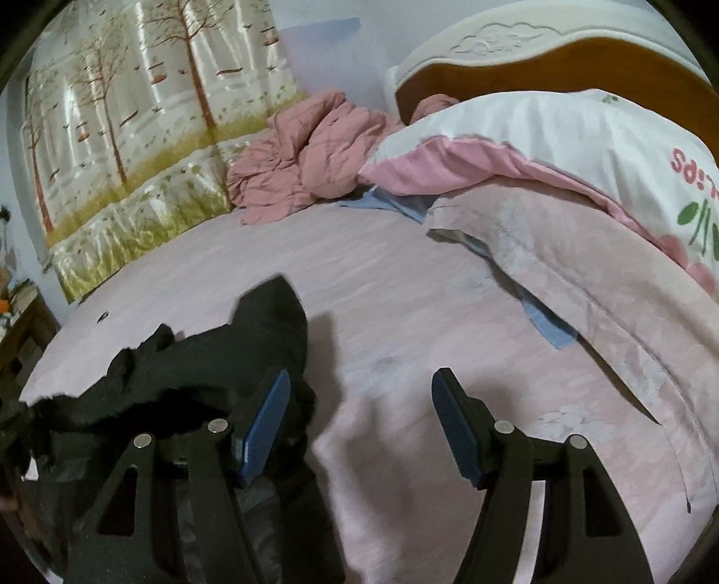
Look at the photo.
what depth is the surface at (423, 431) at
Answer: It's about 8.1 inches away.
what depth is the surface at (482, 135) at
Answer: It's about 9.5 inches away.
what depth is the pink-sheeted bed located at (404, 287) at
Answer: It's about 14.8 inches away.
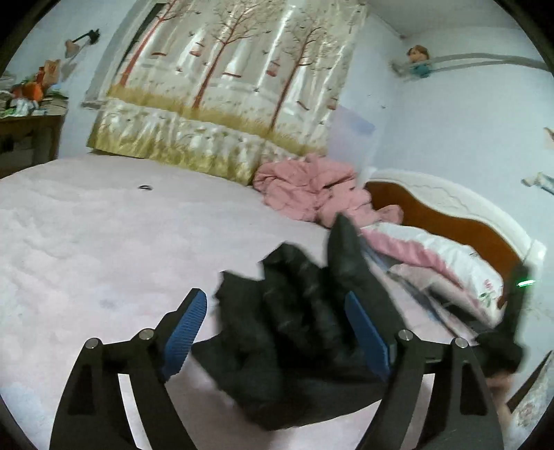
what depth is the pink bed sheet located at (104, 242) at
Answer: It's about 13.4 inches away.
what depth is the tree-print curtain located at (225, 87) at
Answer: It's about 42.1 inches away.
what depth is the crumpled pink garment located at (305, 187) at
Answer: It's about 46.4 inches away.
